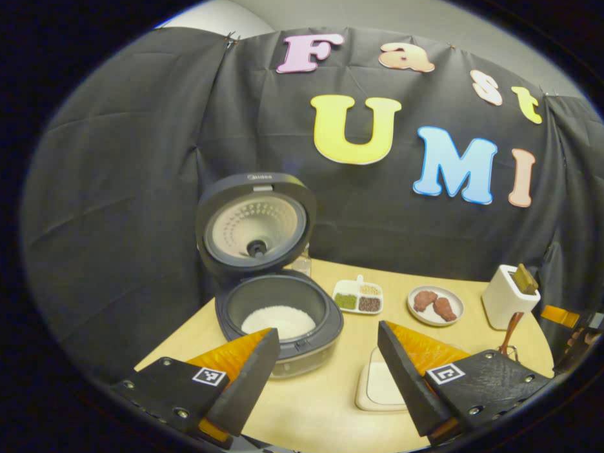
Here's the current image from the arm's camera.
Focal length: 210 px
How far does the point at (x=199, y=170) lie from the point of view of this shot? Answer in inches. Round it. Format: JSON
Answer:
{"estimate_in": 38}
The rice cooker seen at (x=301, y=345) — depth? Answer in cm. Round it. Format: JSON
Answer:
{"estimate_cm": 31}
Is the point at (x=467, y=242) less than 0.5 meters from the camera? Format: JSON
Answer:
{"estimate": false}
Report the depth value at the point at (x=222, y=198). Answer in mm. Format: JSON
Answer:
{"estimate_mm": 331}
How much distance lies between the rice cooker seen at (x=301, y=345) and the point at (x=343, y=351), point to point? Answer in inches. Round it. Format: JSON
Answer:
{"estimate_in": 9}
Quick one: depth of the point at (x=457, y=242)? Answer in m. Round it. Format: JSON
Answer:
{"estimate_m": 0.75}
